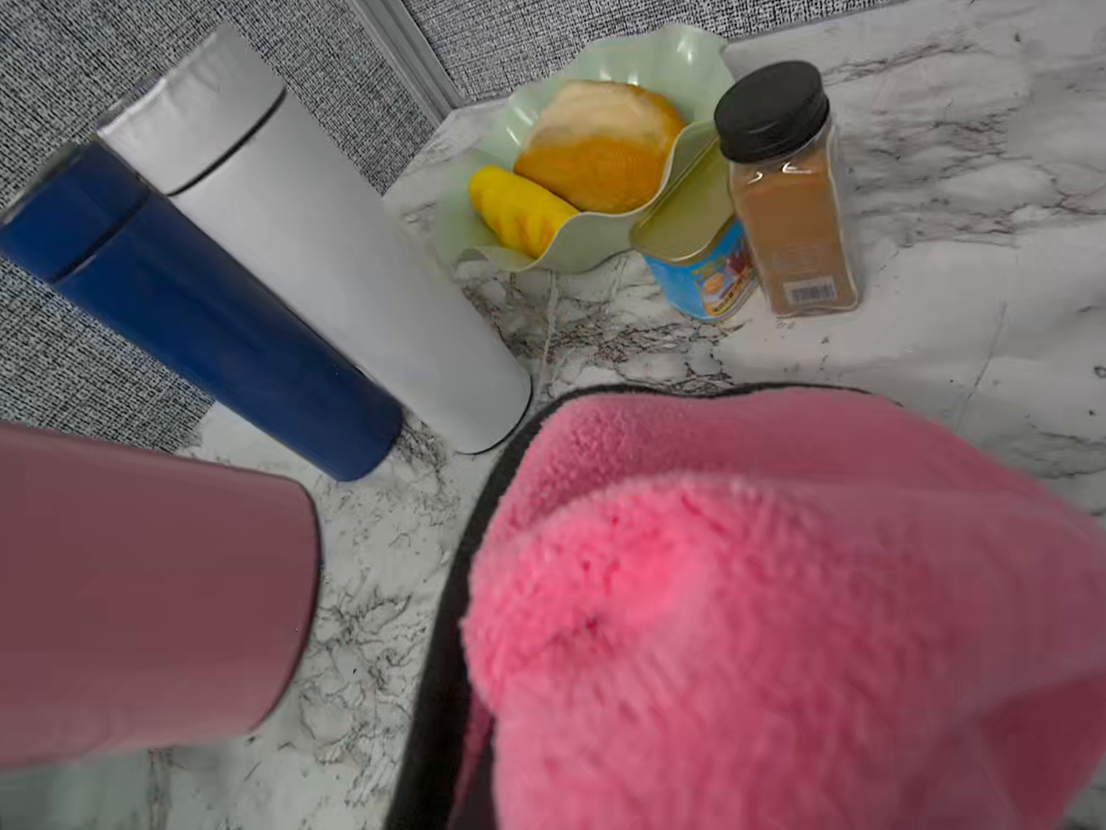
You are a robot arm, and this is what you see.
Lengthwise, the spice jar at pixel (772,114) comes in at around 4 inches.
